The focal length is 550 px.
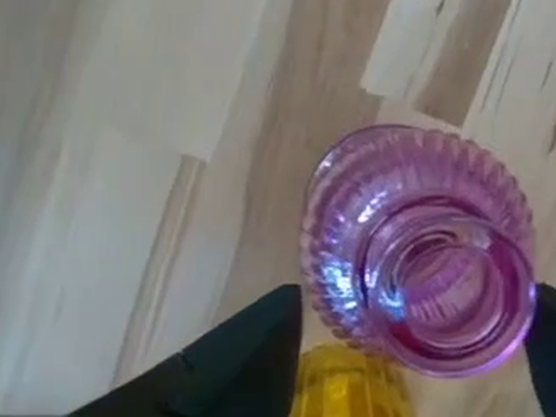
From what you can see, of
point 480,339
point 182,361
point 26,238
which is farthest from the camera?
point 26,238

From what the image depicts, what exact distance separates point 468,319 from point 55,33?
193mm

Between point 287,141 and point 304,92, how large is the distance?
0.020 metres

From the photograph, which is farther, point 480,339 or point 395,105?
point 395,105

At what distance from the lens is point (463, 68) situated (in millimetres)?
208

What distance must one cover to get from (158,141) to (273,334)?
15.6 centimetres

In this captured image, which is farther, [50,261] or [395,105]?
[50,261]

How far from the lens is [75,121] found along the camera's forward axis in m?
0.229

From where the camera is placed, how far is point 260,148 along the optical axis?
8.72 inches

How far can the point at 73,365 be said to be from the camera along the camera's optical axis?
24.2 centimetres

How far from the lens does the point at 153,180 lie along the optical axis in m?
0.228

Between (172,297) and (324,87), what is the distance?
105 millimetres

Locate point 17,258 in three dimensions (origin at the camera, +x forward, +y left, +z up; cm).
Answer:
(23.9, 10.2, -2.0)

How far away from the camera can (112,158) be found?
0.229 m

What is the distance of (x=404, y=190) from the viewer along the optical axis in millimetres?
116

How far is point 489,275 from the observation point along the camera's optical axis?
0.104m

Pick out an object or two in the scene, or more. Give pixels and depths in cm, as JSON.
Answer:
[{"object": "pink ribbed vase", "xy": [416, 251], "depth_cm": 10.6}]

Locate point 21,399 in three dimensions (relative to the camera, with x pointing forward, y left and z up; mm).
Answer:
(247, 105, -79)
